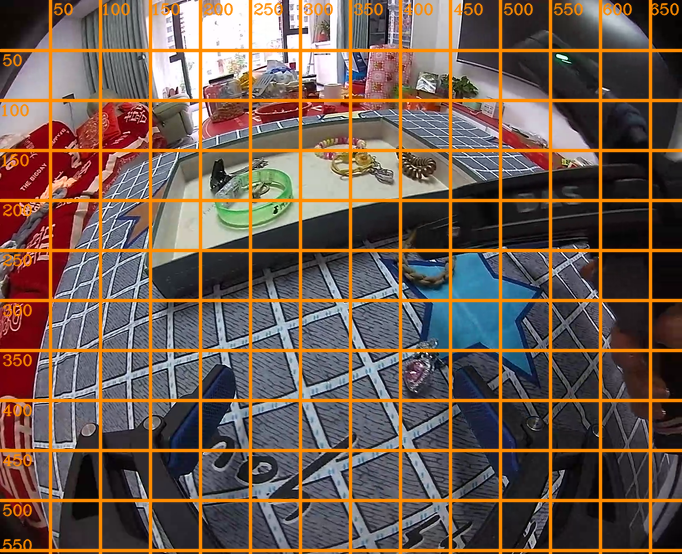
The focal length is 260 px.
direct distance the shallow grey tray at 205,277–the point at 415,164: 10.1 inches.
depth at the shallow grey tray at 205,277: 6.4 inches.
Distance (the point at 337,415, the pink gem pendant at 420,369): 1.9 inches.
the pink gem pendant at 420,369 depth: 5.0 inches.
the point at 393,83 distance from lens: 76.7 inches.
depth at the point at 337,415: 4.9 inches.
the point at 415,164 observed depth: 11.0 inches.
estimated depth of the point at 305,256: 7.5 inches.
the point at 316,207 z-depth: 8.8 inches.
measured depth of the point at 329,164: 10.9 inches.
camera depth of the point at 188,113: 64.9 inches.
